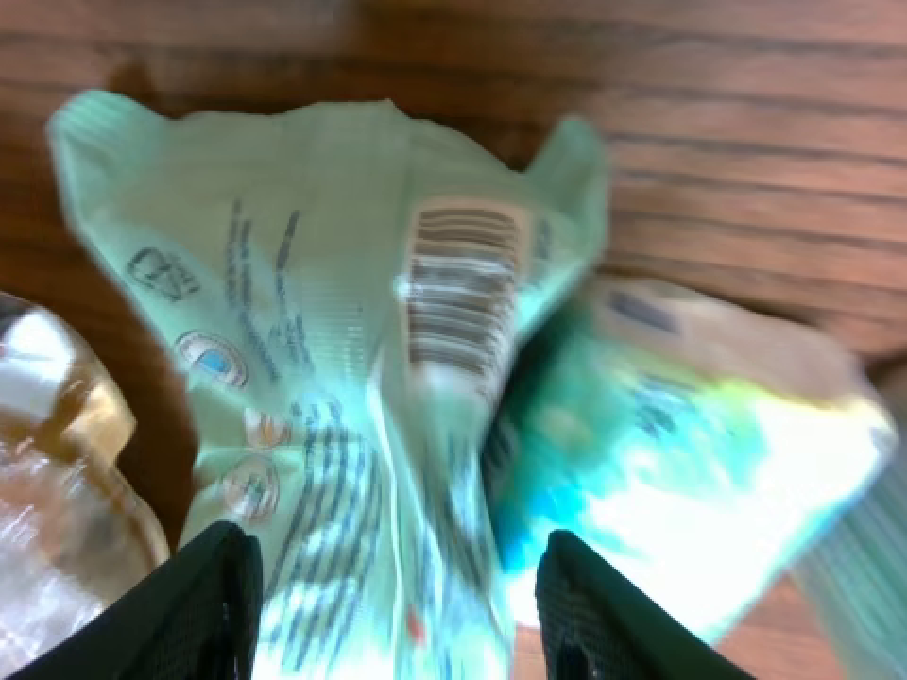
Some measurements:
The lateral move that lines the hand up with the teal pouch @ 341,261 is six millimetres to the left.
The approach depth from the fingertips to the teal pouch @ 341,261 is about six millimetres.
